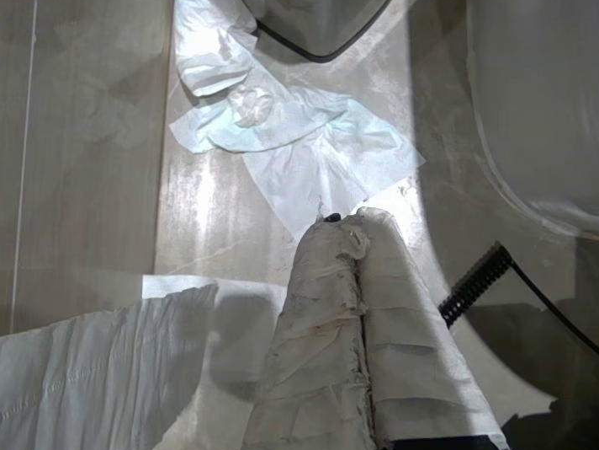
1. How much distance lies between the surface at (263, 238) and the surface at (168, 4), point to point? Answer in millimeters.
268 millimeters
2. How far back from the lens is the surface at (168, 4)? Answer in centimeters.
60.3 centimeters
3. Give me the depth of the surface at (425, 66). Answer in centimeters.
62.9 centimeters
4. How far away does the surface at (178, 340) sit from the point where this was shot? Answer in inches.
15.5 inches
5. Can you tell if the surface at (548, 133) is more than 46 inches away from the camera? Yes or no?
no
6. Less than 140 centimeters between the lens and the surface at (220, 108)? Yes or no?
yes
